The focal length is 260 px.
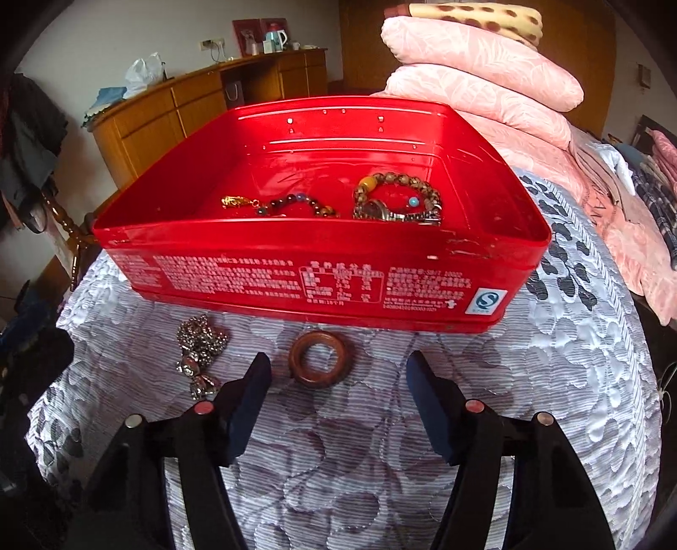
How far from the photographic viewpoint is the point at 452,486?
8.3 centimetres

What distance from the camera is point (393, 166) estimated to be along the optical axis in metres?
0.250

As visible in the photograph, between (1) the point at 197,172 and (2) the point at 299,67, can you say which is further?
(2) the point at 299,67

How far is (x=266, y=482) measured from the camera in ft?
0.293

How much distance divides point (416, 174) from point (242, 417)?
25.5 centimetres

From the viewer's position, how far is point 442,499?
80 mm

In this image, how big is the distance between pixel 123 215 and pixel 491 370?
24.8 centimetres

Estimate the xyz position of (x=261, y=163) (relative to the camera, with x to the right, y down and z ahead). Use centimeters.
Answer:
(-9.0, -14.5, 26.8)

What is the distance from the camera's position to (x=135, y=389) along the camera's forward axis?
113 millimetres

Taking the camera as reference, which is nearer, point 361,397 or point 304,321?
point 361,397

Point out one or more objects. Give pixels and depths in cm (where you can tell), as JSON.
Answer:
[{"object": "red tin box", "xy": [322, 275], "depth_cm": 10.6}, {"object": "dark bead bracelet", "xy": [296, 205]}, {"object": "gold charm", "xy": [235, 201], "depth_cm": 20.5}, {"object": "wooden ring", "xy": [320, 360]}, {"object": "silver chain necklace", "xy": [201, 356]}, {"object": "amber bead", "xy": [368, 183], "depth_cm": 20.5}]

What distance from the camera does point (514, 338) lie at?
0.409ft

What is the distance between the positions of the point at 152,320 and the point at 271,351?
0.307 feet

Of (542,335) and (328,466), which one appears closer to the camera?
(328,466)

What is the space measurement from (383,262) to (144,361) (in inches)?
5.98

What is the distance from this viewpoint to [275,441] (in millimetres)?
102

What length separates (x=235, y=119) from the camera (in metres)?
0.242

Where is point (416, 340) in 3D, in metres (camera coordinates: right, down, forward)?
(0.040, 0.027, 0.130)
